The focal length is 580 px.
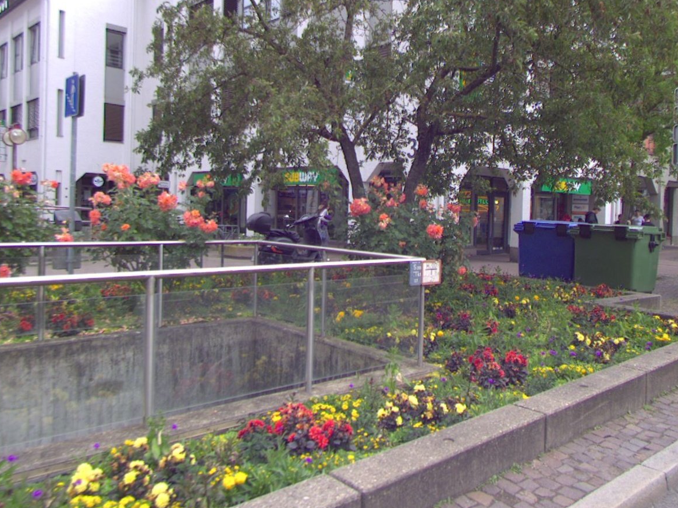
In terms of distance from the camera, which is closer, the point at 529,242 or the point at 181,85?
the point at 181,85

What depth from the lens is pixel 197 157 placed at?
10523 mm

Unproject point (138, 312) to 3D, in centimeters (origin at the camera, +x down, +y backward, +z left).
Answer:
(65, -688, 236)

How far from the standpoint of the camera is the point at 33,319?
21.0 ft

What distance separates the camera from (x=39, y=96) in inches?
988

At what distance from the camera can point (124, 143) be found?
26994mm

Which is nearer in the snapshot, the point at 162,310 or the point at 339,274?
the point at 162,310

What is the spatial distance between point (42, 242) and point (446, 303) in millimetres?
4355

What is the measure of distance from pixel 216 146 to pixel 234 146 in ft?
4.32

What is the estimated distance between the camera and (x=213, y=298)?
7.42 metres

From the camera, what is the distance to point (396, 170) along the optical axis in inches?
366

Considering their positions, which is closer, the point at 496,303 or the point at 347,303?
the point at 496,303

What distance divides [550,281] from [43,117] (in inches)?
910

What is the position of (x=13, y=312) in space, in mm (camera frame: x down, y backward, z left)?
(636, -6617, 3661)

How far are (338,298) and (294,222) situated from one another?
461 cm

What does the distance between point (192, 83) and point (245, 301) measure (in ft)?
15.4

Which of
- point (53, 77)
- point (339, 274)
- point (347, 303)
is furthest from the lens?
point (53, 77)

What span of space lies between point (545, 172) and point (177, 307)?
19.3 feet

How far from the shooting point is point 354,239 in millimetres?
6988

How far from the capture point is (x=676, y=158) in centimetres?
1038

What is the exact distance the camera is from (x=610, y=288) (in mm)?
9147

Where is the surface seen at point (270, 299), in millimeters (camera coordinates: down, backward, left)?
(558, -7468, 872)

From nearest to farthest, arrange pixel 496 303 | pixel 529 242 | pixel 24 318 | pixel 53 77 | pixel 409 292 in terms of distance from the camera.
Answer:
pixel 24 318, pixel 496 303, pixel 409 292, pixel 529 242, pixel 53 77
